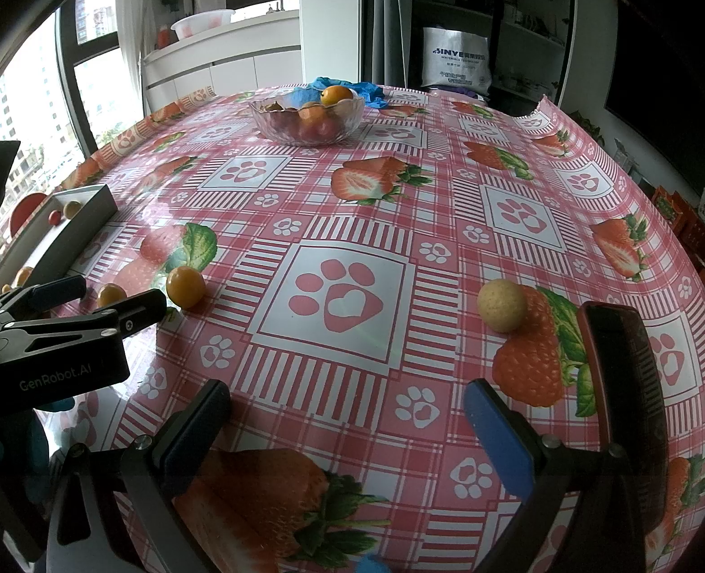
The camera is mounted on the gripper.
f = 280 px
Query: Which is at less depth: the strawberry-print tablecloth seen at (x=344, y=303) or the pale yellow round fruit seen at (x=502, y=305)?
Result: The nearer one is the pale yellow round fruit.
Query: The spot at pixel (x=295, y=178) closer than 51 centimetres to the lens? (Y/N)
Result: Y
Query: From the camera, how far is the spot at pixel (x=341, y=238), in cm?
Result: 16.8 centimetres, roughly.
Query: How far is the spot at pixel (x=410, y=142) from where the picture was taken, in cm?
Result: The spot at pixel (x=410, y=142) sits about 27.3 centimetres away.
